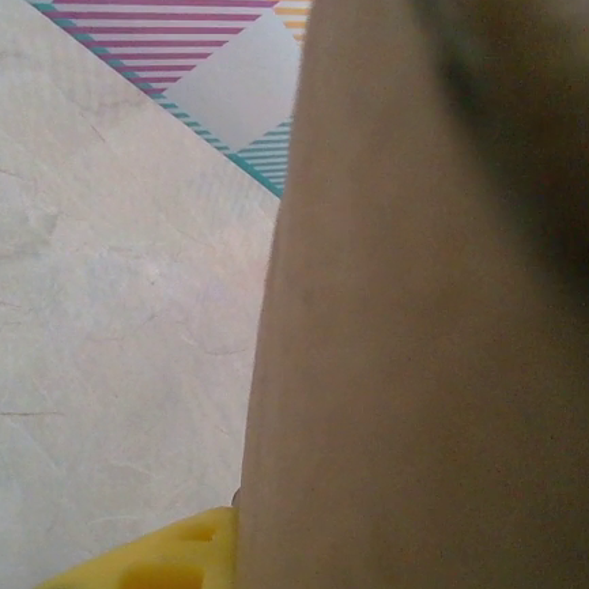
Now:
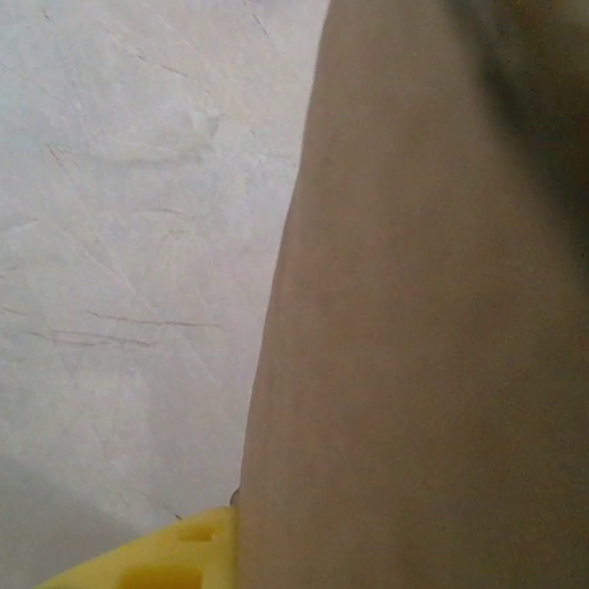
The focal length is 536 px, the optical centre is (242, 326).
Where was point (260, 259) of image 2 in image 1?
[103, 345]
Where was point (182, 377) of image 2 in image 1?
[20, 468]
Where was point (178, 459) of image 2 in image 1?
[17, 555]
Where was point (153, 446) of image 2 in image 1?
out of view
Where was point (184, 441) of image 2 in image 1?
[23, 535]
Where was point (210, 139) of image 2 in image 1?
[47, 235]
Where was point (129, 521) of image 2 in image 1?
out of view
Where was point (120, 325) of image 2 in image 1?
out of view
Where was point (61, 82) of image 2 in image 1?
out of view
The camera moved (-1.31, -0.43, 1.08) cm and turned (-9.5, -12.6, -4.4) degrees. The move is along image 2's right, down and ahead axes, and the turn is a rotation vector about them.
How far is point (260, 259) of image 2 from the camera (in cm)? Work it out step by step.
Match in image 1: (103, 345)
Lens distortion: small
Corrected for the turn = (103, 345) rotated by (9.5, 12.6, 4.4) degrees = (226, 250)
Shift in x = 226 - 260 = -34 px
Pixels from centre = 226 - 242 = -16 px
Depth = (focal length · move right - pixels from centre · move ahead) / shift = (536 · (-1.31) - (-16) · 1.08) / (-34) = (-702.16 - (-17.28)) / (-34) = -684.88 / (-34) = 20.1 cm
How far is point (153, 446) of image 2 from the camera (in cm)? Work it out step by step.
Match in image 1: out of view, so can't triangulate
Depth ≈ 14.7 cm
